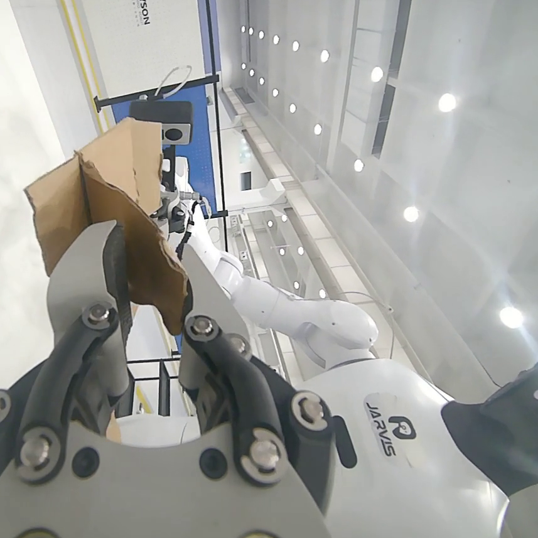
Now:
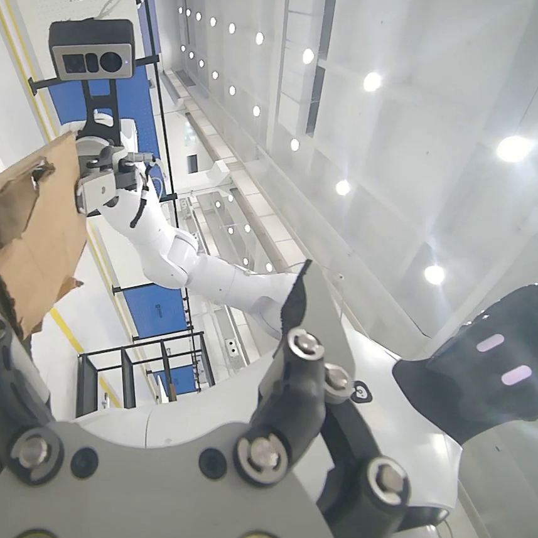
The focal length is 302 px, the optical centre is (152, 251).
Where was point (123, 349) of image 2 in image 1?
[162, 361]
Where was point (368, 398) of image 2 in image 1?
[411, 435]
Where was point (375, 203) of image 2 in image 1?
[448, 232]
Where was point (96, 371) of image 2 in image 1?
[134, 380]
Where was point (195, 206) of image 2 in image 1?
[246, 224]
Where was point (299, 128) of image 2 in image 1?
[364, 148]
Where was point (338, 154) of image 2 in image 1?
[406, 178]
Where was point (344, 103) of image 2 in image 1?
[415, 124]
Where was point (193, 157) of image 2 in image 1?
[247, 174]
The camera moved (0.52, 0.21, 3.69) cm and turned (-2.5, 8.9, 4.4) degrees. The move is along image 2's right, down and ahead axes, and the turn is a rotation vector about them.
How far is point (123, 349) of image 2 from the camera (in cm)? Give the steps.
Match in image 1: (162, 361)
Lens distortion: small
Without the rotation = (162, 361) rotated by (2.5, -8.9, -4.4) degrees = (123, 347)
Parallax in y = 347 - 349 = -2 px, too small to triangulate
Estimated depth ≈ 256.4 cm
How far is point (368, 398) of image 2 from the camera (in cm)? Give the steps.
Match in image 1: (411, 435)
Lens distortion: too large to triangulate
Estimated depth ≈ 39.2 cm
